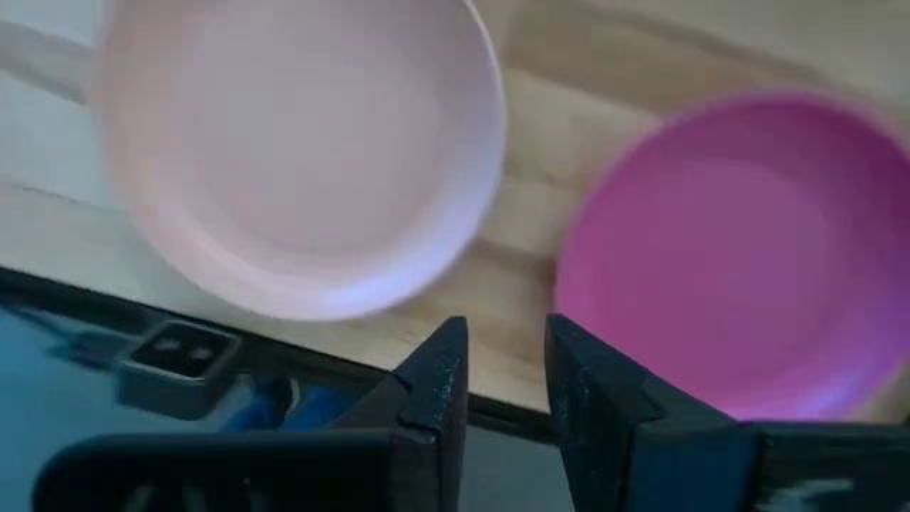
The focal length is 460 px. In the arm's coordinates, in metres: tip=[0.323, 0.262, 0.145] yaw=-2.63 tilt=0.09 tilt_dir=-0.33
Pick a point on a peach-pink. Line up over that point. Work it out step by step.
Peach-pink: at (297, 142)
Where the gripper would land: (498, 209)
Gap right in the picture ≈ -0.108 m
Gap up in the picture ≈ 0.036 m
Picture right, in the arm's axes = (cos(yaw), sin(yaw)) = (cos(-2.63), sin(-2.63)) = (-0.872, -0.490)
Picture up, in the arm's axes = (-sin(yaw), cos(yaw)) = (0.490, -0.872)
Move = gap right · picture right + gap up · picture up = -0.108 · (-0.872, -0.490) + 0.036 · (0.490, -0.872) = (0.112, 0.022) m
Goal = tip + move = (0.323, 0.262) + (0.112, 0.022) = (0.435, 0.284) m
Distance to move = √(0.112² + 0.022²) = 0.114 m
Lined up to begin with (within 0.02 m)? 0.114 ≥ 0.02, so no
